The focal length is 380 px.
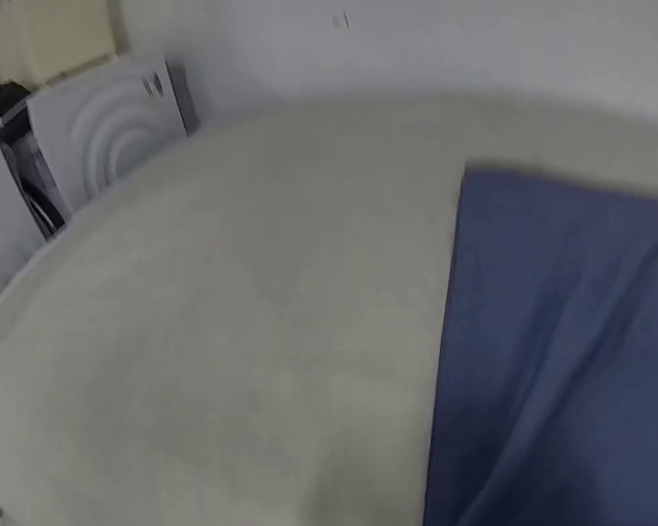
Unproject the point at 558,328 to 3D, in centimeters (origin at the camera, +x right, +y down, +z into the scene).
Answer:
(16.9, 4.3, 24.0)

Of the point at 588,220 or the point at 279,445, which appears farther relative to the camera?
the point at 588,220

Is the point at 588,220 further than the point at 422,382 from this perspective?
Yes

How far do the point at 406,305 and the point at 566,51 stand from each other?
1024 mm

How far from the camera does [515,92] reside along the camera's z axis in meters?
0.967

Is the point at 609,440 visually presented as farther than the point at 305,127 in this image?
No

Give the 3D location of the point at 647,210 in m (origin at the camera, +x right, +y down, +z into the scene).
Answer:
(0.384, -0.091, 0.358)

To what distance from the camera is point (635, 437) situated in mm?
159

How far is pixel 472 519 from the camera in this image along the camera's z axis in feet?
0.495

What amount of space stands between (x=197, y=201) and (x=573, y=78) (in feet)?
3.345

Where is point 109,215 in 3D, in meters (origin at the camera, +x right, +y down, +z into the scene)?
(-0.433, -0.112, 0.683)

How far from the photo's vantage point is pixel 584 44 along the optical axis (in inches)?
31.49

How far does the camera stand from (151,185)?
29.40 inches

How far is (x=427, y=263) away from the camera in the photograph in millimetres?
337

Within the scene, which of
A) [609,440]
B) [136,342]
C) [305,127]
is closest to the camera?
[609,440]

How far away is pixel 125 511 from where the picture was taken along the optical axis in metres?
0.206

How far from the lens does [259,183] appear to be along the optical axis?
575 mm

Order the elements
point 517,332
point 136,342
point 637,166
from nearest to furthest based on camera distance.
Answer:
point 517,332, point 136,342, point 637,166

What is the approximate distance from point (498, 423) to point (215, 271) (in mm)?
320

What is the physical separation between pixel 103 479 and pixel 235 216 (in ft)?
1.139

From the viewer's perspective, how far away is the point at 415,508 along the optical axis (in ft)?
0.554

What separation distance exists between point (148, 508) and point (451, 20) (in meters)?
1.212

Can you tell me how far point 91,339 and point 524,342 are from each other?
0.431m
